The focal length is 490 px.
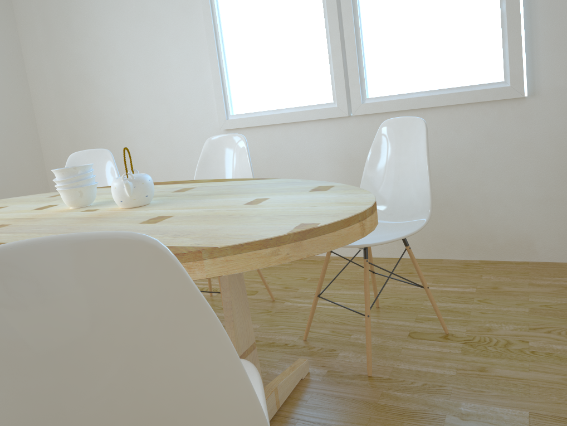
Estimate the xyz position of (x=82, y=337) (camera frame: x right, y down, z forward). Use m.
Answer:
(-0.24, 0.15, 0.61)

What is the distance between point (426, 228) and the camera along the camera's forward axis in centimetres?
294

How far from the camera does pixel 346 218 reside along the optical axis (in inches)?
47.3

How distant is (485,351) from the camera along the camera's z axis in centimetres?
191

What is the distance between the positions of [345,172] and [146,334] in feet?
8.37

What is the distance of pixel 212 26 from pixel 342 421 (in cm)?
253

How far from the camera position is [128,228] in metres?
1.39

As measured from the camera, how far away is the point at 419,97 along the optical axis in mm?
2722

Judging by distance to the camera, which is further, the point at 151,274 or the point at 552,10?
the point at 552,10

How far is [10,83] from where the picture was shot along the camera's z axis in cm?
398

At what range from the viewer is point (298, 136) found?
10.4 feet

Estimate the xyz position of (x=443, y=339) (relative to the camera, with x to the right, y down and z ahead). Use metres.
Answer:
(0.65, 0.51, 2.04)

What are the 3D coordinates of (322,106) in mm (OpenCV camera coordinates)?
(242, -653, 3000)

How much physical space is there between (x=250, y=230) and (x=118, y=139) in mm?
2967

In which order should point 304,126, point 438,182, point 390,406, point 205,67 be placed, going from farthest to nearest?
point 205,67, point 304,126, point 438,182, point 390,406

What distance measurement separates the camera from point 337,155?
3.07 m

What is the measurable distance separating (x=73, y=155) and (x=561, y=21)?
2727 mm

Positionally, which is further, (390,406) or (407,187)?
(407,187)

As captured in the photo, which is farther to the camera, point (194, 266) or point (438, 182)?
point (438, 182)

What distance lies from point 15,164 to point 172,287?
4029 millimetres

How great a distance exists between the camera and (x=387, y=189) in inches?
85.1

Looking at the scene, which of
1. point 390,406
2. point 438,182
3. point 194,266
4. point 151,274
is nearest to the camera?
point 151,274

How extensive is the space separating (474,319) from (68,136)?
11.2 ft
